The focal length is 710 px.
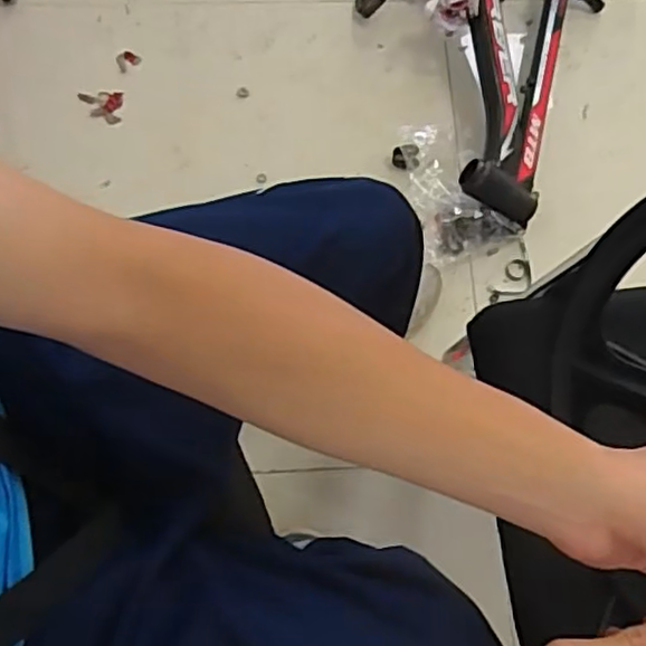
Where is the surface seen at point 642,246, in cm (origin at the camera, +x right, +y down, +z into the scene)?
(23.9, -5.8, 52.1)

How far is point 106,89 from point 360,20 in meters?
0.46

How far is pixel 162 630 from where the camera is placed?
460 millimetres

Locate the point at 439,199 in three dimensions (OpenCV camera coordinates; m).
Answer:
(0.189, -0.200, 1.132)

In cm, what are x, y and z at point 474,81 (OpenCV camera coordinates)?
(27.3, -43.5, 125.0)

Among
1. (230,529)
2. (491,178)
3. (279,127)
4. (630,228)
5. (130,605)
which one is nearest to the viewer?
(130,605)

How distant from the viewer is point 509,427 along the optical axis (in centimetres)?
33.8

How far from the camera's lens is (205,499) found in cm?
56.3

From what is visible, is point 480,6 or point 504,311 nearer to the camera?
point 504,311

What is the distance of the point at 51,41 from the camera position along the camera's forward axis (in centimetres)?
122.4

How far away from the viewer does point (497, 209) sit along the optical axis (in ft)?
3.68

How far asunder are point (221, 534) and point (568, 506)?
1.008ft

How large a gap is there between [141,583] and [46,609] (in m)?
0.06

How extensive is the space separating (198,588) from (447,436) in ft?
0.74

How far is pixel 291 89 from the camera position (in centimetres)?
121.2

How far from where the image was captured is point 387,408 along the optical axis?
338 mm

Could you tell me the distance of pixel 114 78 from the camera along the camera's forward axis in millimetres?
1206

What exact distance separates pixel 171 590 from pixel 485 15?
99.8 centimetres

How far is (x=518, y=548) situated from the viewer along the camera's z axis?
0.66 meters

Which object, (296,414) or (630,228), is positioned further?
(630,228)

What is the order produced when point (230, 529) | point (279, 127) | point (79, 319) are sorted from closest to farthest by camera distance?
point (79, 319), point (230, 529), point (279, 127)

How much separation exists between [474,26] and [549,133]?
0.23 m

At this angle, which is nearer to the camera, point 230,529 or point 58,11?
point 230,529
